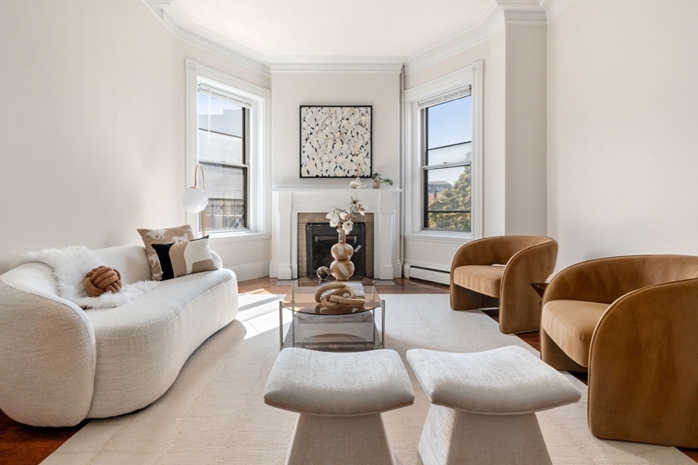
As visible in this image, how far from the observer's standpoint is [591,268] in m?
2.38

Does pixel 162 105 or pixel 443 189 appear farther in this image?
pixel 443 189

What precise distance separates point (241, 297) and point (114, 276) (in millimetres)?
1976

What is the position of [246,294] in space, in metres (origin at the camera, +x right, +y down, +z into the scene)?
(-1.15, 0.69, 4.51)

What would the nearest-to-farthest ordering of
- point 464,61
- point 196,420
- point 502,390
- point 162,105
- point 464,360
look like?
point 502,390 < point 464,360 < point 196,420 < point 162,105 < point 464,61

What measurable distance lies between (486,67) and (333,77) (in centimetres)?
200

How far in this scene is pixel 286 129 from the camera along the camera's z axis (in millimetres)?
5412

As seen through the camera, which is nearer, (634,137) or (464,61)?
(634,137)

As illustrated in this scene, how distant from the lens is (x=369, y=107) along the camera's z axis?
17.8ft

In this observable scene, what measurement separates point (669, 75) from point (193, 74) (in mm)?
4412

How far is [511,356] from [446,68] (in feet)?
14.1

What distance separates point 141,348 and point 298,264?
11.5 ft

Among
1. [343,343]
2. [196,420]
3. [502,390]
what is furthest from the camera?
[343,343]

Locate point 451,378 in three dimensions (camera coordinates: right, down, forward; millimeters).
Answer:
(330, 471, 1324)

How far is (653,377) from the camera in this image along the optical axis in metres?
1.70

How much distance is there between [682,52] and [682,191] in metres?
0.87

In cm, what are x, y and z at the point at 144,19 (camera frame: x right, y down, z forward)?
(-194, -202, 366)

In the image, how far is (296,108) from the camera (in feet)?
17.8

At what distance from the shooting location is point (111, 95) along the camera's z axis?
318 cm

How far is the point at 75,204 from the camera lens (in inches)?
110

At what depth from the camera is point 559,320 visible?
6.73ft

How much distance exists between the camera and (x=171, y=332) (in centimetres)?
213

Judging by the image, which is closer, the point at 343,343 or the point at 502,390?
the point at 502,390
